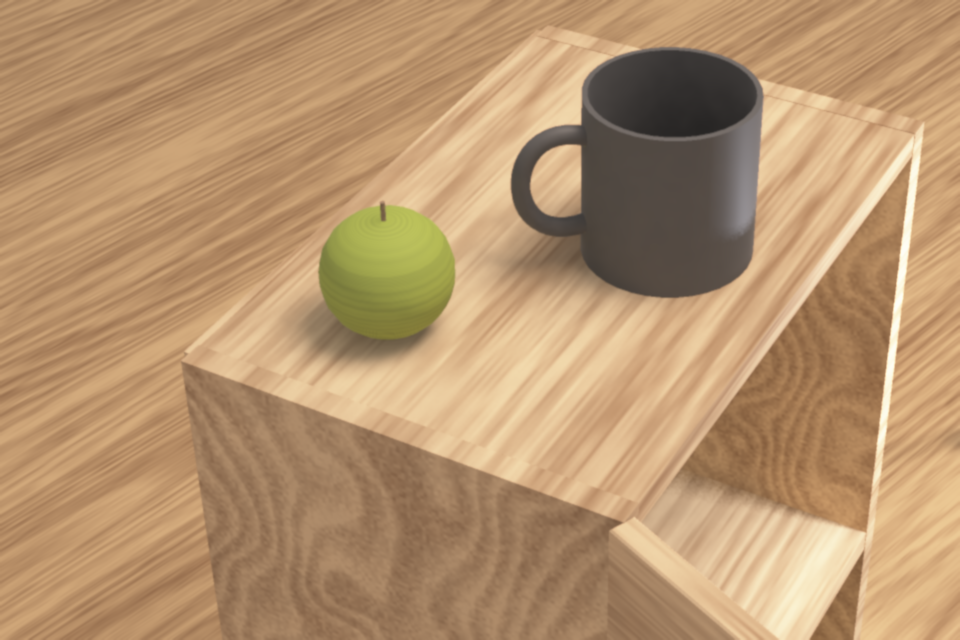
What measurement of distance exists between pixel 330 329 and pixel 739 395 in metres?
0.382

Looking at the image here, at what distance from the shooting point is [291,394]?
94.0 cm

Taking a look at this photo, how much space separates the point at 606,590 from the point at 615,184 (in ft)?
0.646

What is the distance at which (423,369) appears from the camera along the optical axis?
953 mm

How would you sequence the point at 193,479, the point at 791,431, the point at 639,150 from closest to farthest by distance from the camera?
the point at 639,150 < the point at 791,431 < the point at 193,479

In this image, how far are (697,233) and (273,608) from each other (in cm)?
29.0

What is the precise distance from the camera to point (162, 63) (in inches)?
94.63

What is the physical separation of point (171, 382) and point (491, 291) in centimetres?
97.2

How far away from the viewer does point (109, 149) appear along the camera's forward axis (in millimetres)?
2255

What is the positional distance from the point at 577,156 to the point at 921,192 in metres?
1.128

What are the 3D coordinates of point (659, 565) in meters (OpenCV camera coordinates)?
(0.075, 0.102, 0.845)

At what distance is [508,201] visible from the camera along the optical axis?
106.3cm

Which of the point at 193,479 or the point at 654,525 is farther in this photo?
the point at 193,479

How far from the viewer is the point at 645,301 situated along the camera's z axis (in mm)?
990

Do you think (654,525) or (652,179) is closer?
(652,179)

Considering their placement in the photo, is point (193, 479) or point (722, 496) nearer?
point (722, 496)

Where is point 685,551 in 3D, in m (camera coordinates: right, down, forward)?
(0.130, 0.146, 1.276)

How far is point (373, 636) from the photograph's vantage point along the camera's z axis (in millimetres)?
1005

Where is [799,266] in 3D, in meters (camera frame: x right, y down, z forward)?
(0.160, -0.027, 1.010)

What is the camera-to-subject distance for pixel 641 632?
2.869 feet

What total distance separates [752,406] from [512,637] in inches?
14.76

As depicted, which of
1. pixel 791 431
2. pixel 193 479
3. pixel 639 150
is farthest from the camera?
pixel 193 479

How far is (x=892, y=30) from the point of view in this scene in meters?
2.419
